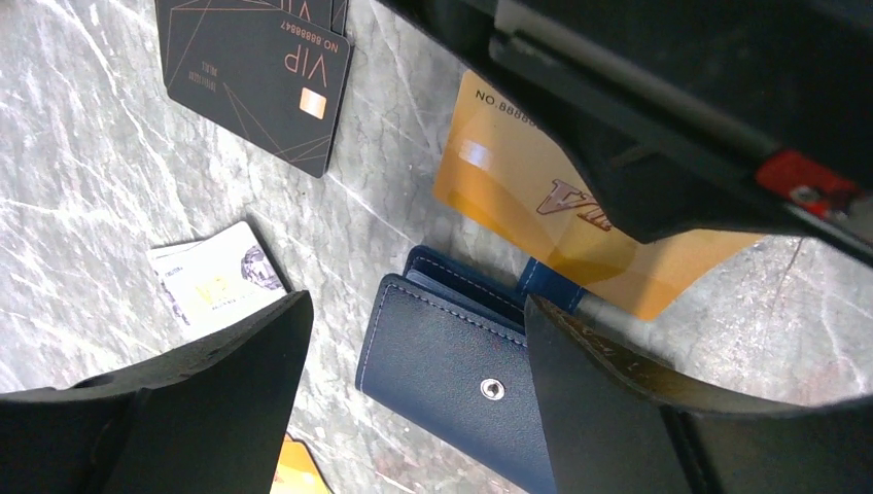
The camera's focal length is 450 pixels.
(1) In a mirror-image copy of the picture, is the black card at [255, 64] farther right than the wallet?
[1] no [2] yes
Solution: [2]
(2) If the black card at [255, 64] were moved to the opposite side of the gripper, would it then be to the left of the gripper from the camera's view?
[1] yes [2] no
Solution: [2]
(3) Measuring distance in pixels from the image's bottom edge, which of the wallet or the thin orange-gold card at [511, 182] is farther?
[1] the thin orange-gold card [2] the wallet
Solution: [1]
